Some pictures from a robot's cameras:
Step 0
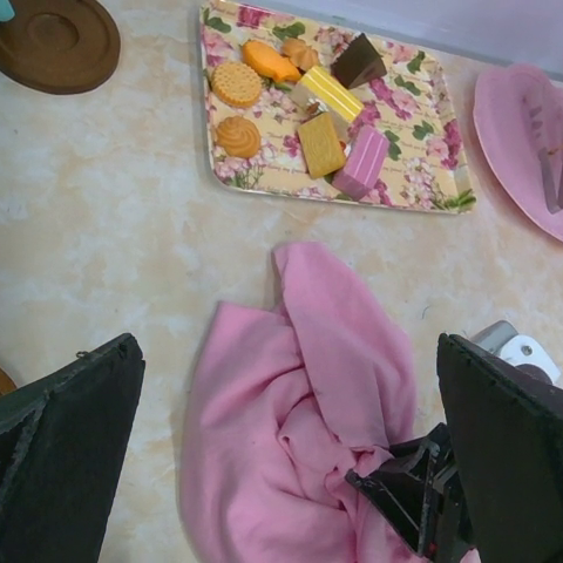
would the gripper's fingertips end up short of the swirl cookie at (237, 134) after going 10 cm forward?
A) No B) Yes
B

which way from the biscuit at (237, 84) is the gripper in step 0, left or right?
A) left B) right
B

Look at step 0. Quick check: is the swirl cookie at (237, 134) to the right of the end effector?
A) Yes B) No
B

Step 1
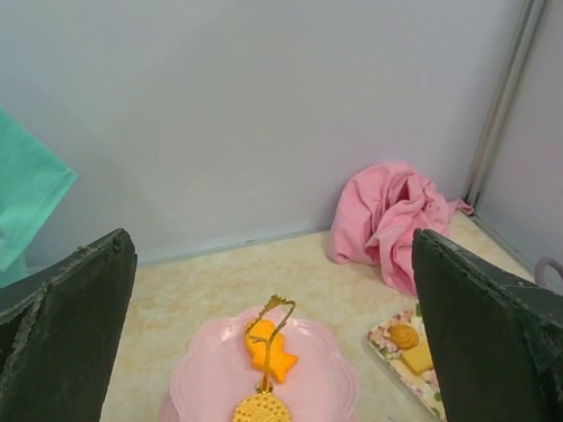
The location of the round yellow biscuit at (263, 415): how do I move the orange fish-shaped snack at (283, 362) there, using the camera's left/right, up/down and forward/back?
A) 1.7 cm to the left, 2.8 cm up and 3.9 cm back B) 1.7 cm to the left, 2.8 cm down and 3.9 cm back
B

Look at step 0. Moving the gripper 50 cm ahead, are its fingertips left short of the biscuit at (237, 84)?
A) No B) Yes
A

